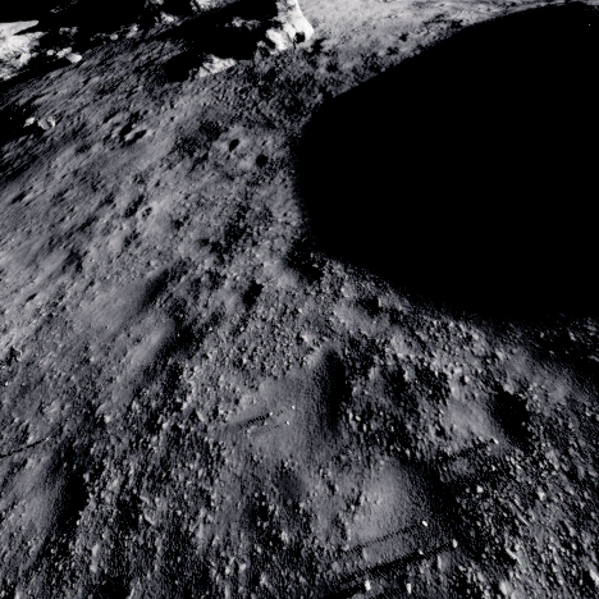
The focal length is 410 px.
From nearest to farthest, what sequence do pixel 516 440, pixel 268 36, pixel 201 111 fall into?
1. pixel 516 440
2. pixel 201 111
3. pixel 268 36

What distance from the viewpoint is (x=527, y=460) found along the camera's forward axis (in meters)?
3.85

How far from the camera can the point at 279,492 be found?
4283mm

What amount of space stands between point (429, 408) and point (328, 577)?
1830 mm

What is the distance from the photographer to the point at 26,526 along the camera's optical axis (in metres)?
4.88

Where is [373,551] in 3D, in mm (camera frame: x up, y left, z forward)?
(-2143, -648, 3684)

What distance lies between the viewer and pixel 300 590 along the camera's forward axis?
3681mm

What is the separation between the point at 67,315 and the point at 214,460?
14.7ft

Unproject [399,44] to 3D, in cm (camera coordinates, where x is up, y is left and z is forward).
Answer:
(1091, -429, 1630)

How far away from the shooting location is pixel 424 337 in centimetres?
522

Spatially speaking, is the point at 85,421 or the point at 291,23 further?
the point at 291,23

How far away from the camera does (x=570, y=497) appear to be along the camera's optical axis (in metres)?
3.55

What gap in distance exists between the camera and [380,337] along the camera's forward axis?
540 cm

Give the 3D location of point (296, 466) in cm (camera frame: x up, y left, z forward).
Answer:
(-170, 1, 441)

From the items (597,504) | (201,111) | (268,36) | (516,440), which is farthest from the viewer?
(268,36)

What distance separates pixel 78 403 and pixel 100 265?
11.9 feet

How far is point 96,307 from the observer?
7.54m

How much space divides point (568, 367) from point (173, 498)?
446 cm

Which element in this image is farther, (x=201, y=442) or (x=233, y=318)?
(x=233, y=318)

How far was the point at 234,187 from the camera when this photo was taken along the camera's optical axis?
10.2 meters

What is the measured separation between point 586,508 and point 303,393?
2.93 metres

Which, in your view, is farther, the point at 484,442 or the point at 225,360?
the point at 225,360

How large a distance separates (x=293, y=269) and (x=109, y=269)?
3.98m
